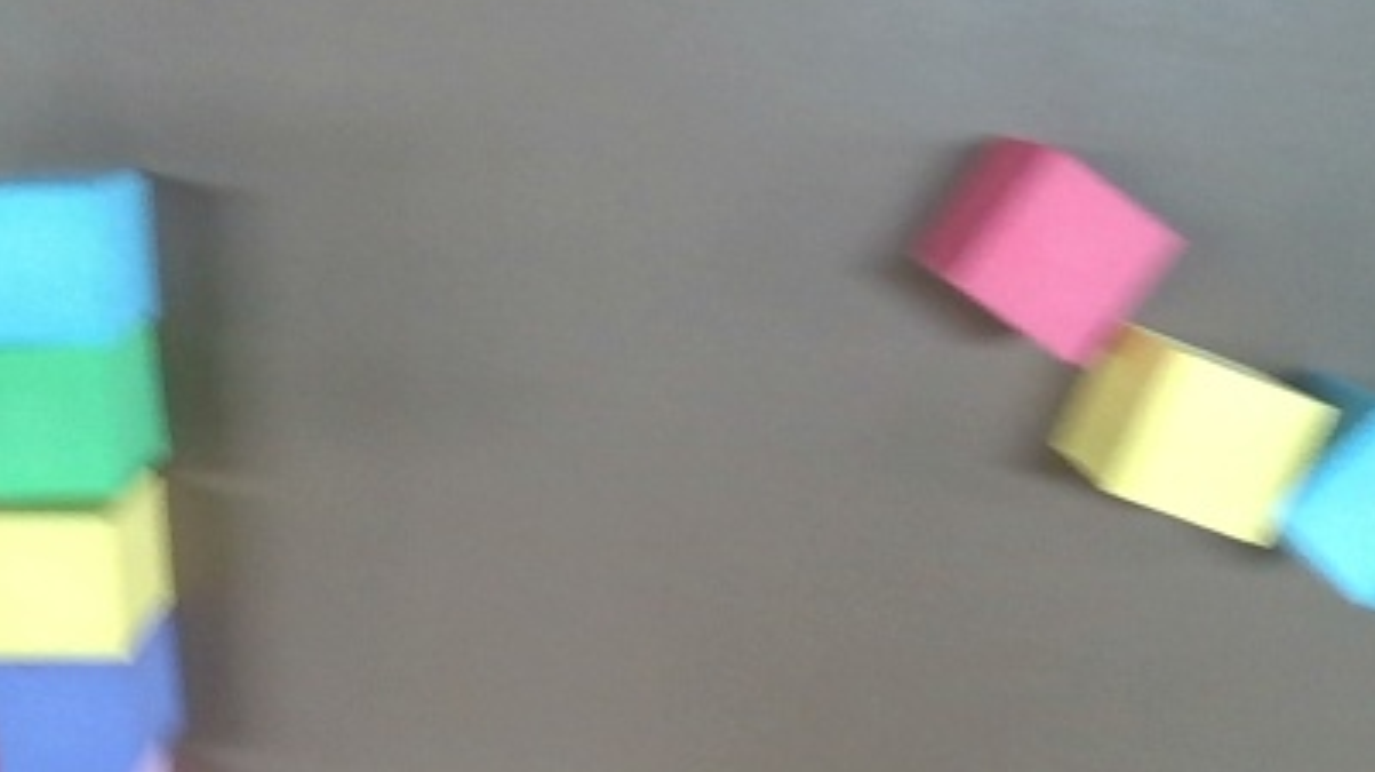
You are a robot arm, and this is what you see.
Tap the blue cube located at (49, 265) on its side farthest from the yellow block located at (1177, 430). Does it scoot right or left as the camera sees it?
Right.
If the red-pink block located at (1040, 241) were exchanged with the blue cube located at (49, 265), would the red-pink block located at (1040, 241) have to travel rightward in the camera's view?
No.
